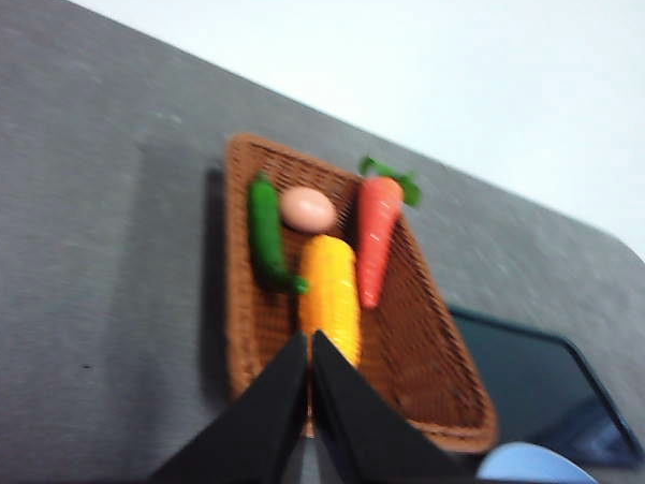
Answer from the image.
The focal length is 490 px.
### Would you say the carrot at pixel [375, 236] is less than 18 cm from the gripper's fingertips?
nope

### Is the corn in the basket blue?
No, the corn is yellow.

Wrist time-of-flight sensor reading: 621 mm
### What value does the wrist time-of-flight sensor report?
The wrist time-of-flight sensor reports 621 mm.

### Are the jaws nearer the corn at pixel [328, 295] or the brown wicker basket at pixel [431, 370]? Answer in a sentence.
The corn is nearer.

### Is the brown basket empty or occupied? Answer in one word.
Occupied

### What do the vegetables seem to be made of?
They seem to be made of plastic.

